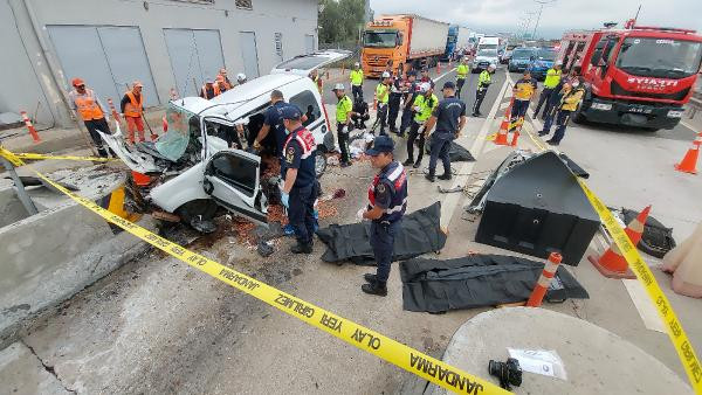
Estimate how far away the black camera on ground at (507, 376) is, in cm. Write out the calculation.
Opposite edges: (488, 372), (522, 372)
Physical span ~ 24.9 cm
Span in pixels = 522 - 488 = 34 px
Focal length ~ 330 px
Distance from the camera = focal length * physical span / span in pixels = 330 * 24.9 / 34 = 241.7 cm
